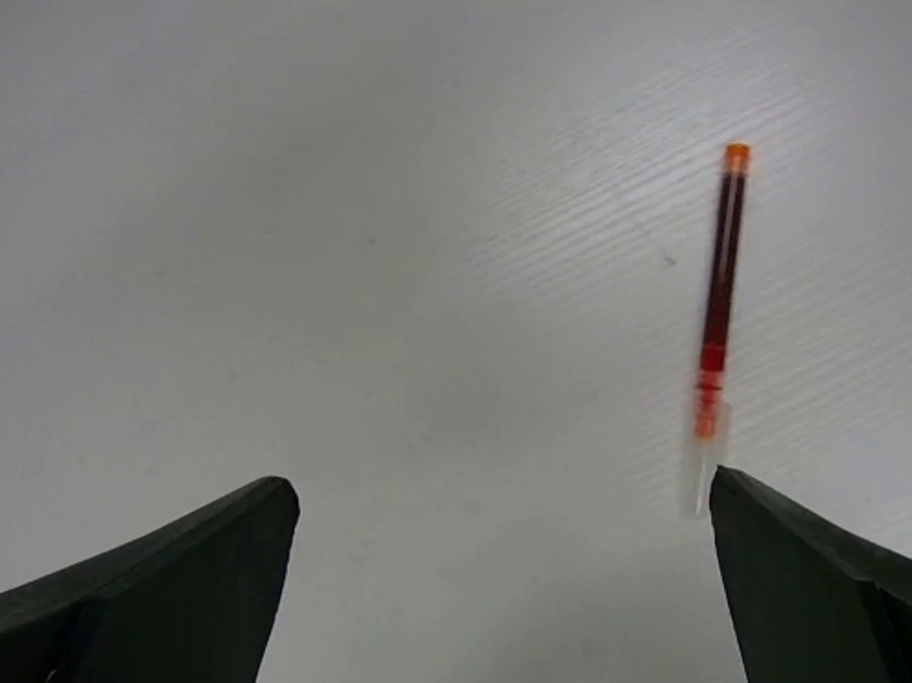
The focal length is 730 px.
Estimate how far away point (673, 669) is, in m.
0.296
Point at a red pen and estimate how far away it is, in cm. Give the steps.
Pixel: (710, 428)
Endpoints: (703, 513), (732, 144)
Apparent size = √((732 − 703)² + (513 − 144)²) = 370 px
Actual size ≈ 14.5 cm
Depth = focal length × actual size / apparent size = 730 × 14.5 / 370 = 28.6 cm
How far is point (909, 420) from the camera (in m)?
0.276
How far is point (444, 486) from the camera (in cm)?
30.8
